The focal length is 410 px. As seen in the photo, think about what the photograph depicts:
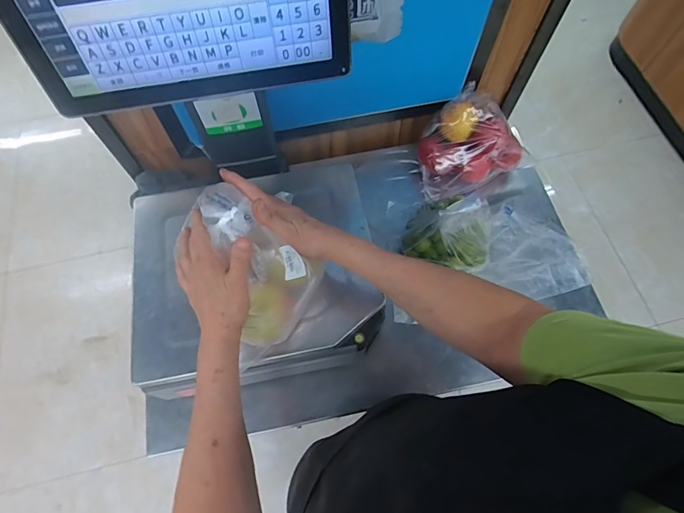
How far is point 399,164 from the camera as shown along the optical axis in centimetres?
83.8

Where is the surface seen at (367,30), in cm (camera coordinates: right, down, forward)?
(3.9, -33.7, 60.6)

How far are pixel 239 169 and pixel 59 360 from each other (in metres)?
1.22

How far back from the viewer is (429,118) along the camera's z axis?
801 millimetres

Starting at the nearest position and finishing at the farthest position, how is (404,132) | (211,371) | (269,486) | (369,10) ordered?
(211,371)
(369,10)
(404,132)
(269,486)

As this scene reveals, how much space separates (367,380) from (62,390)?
126.9 cm

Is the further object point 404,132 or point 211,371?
point 404,132

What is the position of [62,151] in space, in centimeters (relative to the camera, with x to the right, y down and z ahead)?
(-123.5, -46.4, 178.0)

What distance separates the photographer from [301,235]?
1.518 feet

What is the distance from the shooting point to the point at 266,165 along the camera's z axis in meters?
0.73

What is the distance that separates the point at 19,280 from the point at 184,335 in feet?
4.72

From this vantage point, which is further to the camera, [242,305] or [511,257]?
[511,257]

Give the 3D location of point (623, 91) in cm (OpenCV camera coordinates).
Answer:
(122.4, -71.8, 178.1)

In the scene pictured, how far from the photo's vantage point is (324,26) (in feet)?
1.50

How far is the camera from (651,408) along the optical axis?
0.776 ft

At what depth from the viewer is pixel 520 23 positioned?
0.66 metres

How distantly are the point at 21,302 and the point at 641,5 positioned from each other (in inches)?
106.47

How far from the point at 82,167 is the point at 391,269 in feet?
6.01

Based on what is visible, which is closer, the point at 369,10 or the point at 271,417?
the point at 369,10

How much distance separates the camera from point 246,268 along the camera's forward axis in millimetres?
436

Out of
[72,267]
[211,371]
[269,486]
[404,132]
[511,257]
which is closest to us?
[211,371]

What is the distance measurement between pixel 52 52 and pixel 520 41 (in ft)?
2.22

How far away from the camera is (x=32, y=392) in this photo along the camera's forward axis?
1396 mm
